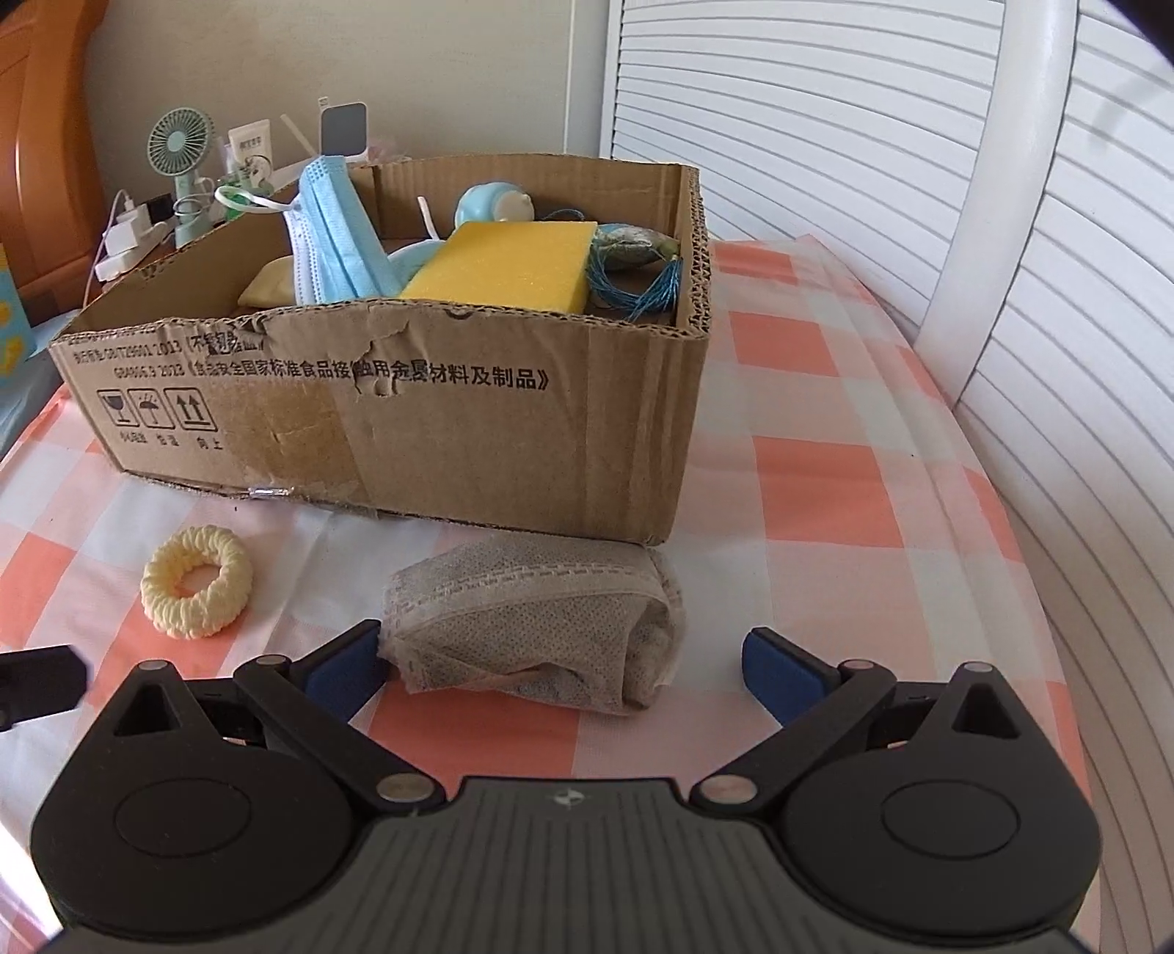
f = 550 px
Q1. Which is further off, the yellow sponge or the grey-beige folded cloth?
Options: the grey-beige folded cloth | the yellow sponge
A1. the yellow sponge

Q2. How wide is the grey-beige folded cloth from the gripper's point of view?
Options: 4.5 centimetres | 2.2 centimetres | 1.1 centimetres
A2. 4.5 centimetres

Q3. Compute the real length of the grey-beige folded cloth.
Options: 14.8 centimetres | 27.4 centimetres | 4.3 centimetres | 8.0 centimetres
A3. 8.0 centimetres

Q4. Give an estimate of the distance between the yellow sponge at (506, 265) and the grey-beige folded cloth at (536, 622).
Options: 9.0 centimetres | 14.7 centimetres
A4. 14.7 centimetres

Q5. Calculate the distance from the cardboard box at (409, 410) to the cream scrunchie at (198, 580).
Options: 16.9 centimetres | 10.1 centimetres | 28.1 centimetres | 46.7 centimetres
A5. 10.1 centimetres

